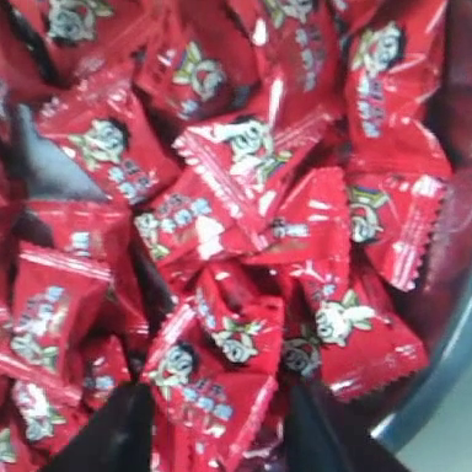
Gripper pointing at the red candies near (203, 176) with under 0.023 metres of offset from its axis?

no

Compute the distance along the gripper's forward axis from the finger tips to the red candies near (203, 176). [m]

0.053

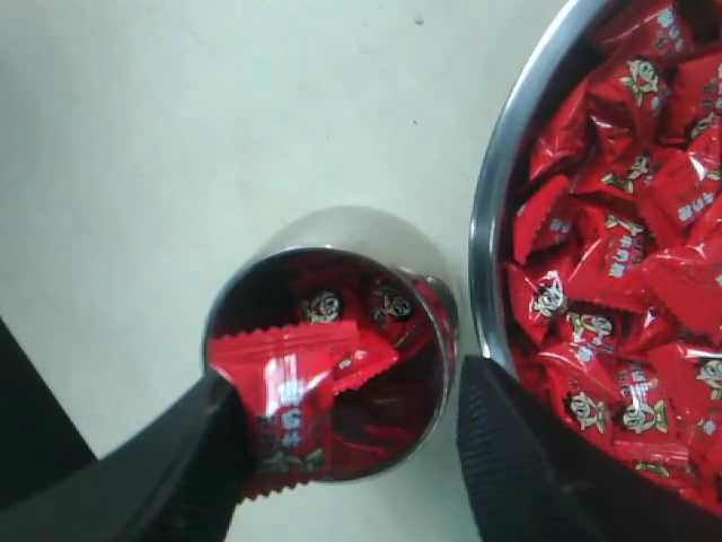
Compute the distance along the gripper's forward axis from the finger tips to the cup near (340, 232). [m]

0.054

